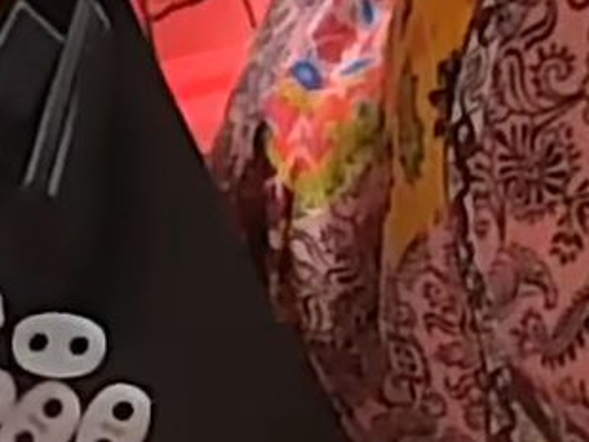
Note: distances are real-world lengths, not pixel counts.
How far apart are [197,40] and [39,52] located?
0.660m

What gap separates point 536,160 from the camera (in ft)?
0.864

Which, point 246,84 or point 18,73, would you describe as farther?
point 246,84

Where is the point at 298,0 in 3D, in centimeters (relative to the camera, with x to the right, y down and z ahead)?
(0.1, -7.1, 45.3)

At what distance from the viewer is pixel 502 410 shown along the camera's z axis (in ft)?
1.046

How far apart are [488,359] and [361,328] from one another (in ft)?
0.236

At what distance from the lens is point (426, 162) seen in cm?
29.7

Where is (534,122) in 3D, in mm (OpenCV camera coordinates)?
(44, -18, 262)

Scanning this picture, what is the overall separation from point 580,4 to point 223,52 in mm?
718

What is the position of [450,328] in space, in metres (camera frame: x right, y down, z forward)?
(0.035, 0.024, 0.321)

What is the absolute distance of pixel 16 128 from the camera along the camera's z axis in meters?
0.285

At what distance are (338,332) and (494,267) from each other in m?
0.102

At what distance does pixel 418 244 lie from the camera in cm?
31.4

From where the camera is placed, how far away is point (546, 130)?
0.260 metres

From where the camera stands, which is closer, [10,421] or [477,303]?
[477,303]

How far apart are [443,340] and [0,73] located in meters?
0.118

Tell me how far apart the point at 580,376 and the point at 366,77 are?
0.158 m

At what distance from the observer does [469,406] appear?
1.082 feet

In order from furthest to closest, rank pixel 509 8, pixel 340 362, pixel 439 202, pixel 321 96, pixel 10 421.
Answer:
pixel 321 96
pixel 340 362
pixel 10 421
pixel 439 202
pixel 509 8

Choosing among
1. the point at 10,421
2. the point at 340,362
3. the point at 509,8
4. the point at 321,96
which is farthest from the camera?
the point at 321,96

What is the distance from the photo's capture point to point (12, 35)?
0.293 meters

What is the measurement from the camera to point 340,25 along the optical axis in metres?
0.426
